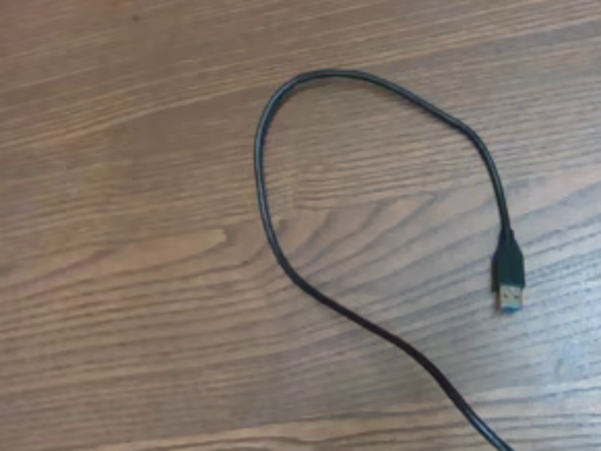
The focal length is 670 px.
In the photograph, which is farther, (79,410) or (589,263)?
(79,410)

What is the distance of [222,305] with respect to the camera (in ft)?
1.381

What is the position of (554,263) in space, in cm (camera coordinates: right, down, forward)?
(14.6, 2.2, 36.9)

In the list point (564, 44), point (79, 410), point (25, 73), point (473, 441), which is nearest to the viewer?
point (473, 441)

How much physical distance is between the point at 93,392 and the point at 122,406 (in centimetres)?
2.2

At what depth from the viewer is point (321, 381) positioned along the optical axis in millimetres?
391

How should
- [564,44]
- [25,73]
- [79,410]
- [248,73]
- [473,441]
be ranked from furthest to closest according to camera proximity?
1. [25,73]
2. [248,73]
3. [79,410]
4. [564,44]
5. [473,441]

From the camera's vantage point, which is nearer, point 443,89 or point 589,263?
point 589,263

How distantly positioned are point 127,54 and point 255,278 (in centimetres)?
18.6

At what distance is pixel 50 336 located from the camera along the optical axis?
449 millimetres

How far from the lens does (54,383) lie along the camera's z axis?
439 millimetres

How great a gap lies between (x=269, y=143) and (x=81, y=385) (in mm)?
191

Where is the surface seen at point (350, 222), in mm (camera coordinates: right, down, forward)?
(31, -2, 411)

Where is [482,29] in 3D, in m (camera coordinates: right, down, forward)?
(0.115, -0.123, 0.420)

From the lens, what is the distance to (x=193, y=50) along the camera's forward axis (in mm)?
475

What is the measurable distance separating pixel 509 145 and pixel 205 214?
19.4 centimetres

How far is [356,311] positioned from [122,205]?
6.75 inches

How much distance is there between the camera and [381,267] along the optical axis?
398mm

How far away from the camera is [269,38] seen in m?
0.460

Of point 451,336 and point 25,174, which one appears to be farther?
point 25,174

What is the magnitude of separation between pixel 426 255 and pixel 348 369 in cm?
8.1

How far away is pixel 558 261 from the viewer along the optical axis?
36.9cm

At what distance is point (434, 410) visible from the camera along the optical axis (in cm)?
36.8
